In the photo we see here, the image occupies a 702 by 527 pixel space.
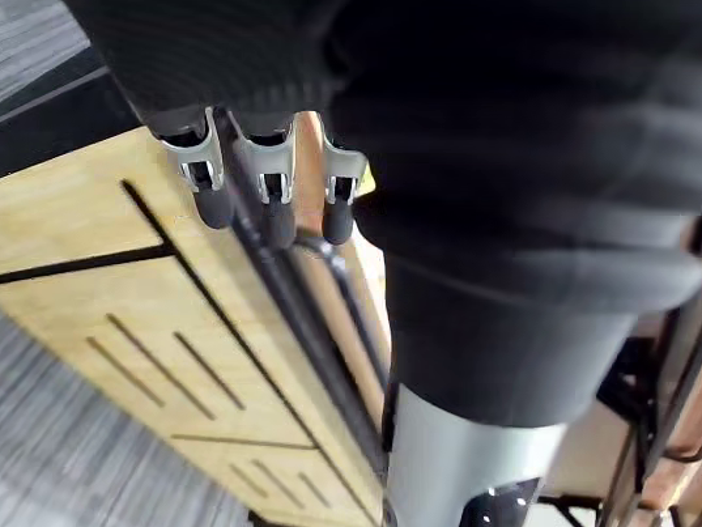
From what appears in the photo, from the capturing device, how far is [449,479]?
67 mm

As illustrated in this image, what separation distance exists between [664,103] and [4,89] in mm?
963

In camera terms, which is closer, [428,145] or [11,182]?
[428,145]

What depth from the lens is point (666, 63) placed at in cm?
4.1

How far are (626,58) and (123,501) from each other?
3.623 feet

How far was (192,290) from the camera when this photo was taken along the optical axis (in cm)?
53.1

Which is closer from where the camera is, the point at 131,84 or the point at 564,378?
the point at 564,378

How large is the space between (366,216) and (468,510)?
5.5 centimetres

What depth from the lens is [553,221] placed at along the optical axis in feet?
0.157

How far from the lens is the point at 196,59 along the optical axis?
0.073 m

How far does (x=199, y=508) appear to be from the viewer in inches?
38.64

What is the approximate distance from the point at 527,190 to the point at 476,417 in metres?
0.035

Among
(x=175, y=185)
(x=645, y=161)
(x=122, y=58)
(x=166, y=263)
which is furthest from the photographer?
(x=166, y=263)

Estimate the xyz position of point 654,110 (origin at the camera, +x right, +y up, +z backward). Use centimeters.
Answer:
(3.2, 1.6, -4.3)

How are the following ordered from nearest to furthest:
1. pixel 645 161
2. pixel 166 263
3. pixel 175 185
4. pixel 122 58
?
pixel 645 161 < pixel 122 58 < pixel 175 185 < pixel 166 263

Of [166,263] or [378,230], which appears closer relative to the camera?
[378,230]

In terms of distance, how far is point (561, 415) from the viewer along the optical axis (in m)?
0.059

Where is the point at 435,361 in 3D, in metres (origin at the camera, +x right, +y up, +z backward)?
(0.013, -0.015, -0.061)

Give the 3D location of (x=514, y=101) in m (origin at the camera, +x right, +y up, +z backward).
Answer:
(0.018, 0.018, -0.044)

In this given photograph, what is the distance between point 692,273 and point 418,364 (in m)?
0.039

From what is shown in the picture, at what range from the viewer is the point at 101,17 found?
0.220ft

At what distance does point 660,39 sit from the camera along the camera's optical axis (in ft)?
0.132
